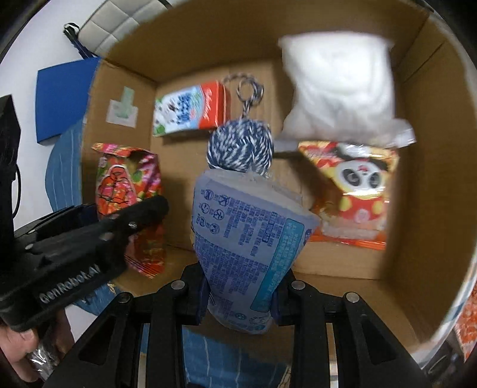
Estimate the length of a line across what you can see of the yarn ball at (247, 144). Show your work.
True span ≈ 5.4 cm
Opposite edges: (209, 140), (273, 148)
Apparent span = sqrt((273 - 209)^2 + (148 - 140)^2) = 64 px
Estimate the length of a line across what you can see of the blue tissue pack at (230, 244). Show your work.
True span ≈ 4.6 cm
Opposite edges: (192, 226), (287, 271)
Apparent span = sqrt((287 - 192)^2 + (271 - 226)^2) = 105 px
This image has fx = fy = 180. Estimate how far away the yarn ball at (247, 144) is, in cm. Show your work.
Distance from the camera = focal length * true span / apparent span = 180 * 5.4 / 64 = 15.2 cm
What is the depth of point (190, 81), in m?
0.19
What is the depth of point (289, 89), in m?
0.16
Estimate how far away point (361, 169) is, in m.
0.11
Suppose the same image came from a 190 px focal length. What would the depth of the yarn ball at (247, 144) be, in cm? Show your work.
Distance from the camera = focal length * true span / apparent span = 190 * 5.4 / 64 = 16.0 cm
